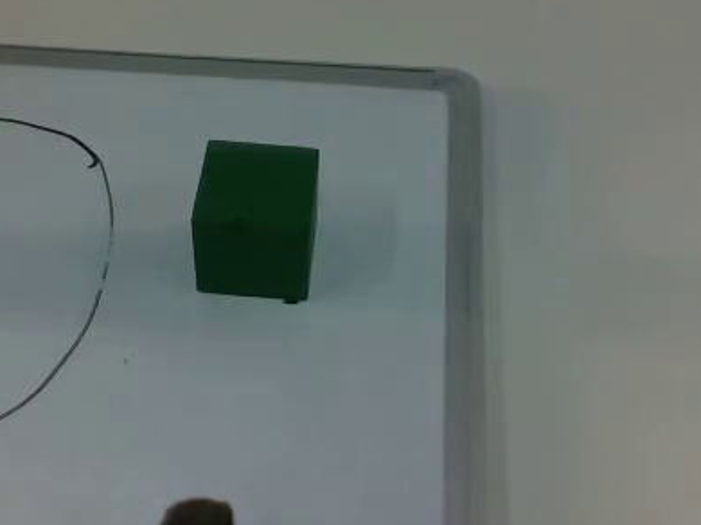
the green cube grip opening = 50 mm
